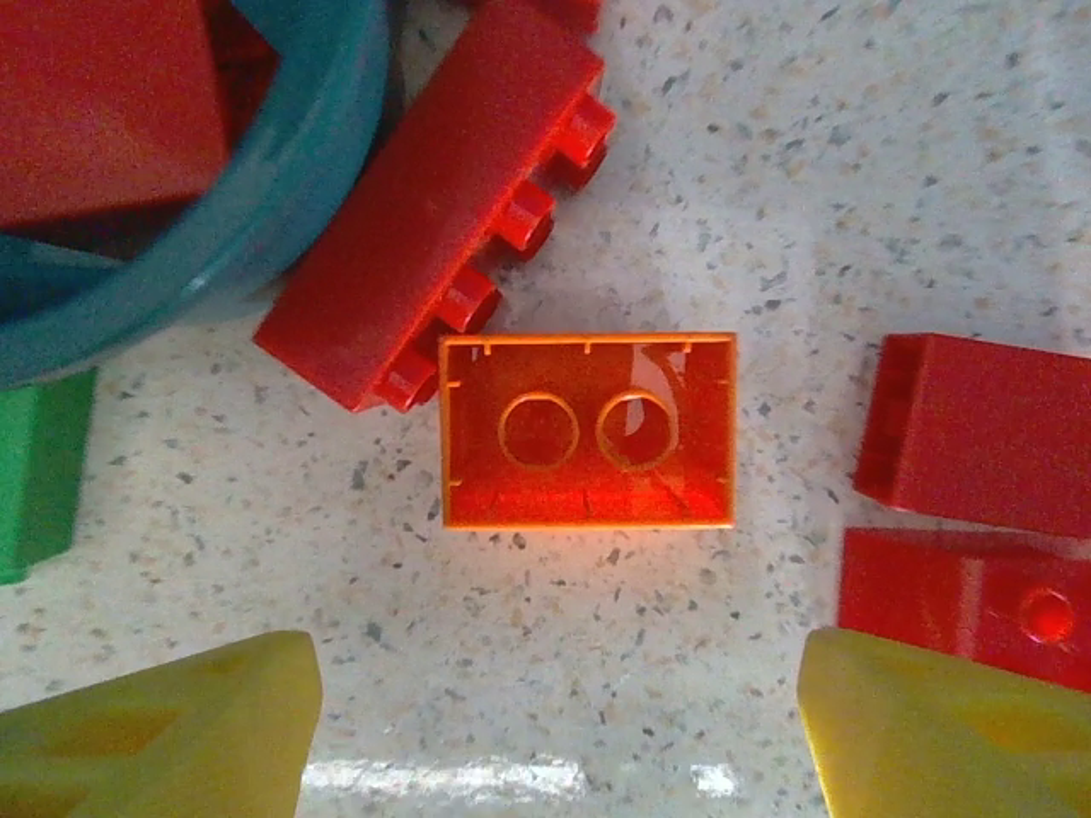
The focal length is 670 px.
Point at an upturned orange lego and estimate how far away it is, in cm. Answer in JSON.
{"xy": [590, 430], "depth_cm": 11.2}
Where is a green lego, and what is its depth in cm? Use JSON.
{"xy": [38, 469], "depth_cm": 12.0}
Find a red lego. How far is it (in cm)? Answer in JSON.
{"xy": [440, 230], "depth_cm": 9.7}
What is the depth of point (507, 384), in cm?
11.0
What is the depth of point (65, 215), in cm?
9.5
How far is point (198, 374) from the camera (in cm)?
13.0
